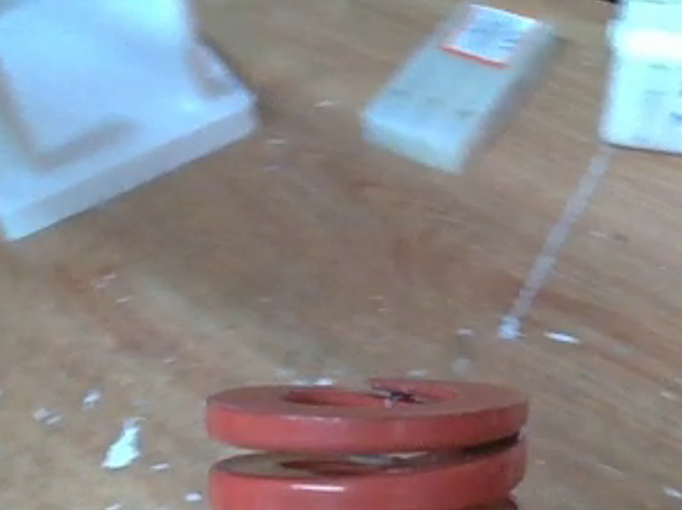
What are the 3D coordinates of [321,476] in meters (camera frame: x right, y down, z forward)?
(-0.001, 0.017, 0.069)

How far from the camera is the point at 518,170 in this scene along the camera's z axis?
382mm

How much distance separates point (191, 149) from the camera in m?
0.40

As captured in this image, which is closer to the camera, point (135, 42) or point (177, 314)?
point (177, 314)

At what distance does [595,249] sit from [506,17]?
13.4 cm

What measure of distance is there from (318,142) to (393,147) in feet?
0.11

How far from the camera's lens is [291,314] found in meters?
0.34

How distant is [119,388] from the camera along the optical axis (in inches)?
12.70

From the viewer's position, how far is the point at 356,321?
335mm

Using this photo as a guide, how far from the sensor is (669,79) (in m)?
0.35

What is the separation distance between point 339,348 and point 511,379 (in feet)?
0.20

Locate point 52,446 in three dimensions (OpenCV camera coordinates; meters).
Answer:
(-0.099, 0.066, 0.309)

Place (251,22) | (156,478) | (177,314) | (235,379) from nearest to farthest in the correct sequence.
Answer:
(156,478)
(235,379)
(177,314)
(251,22)

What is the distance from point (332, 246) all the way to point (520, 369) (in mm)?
92

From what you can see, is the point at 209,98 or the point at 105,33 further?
the point at 105,33

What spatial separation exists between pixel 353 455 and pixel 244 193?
321mm

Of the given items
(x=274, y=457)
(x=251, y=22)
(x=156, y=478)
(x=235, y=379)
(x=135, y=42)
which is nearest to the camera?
(x=274, y=457)

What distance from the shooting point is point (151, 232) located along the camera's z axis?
374mm

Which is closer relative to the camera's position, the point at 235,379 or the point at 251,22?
the point at 235,379

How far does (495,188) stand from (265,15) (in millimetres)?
170

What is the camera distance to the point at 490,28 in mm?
419

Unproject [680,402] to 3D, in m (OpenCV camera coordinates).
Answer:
(0.115, 0.050, 0.300)

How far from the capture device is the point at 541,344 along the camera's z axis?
32.1 cm
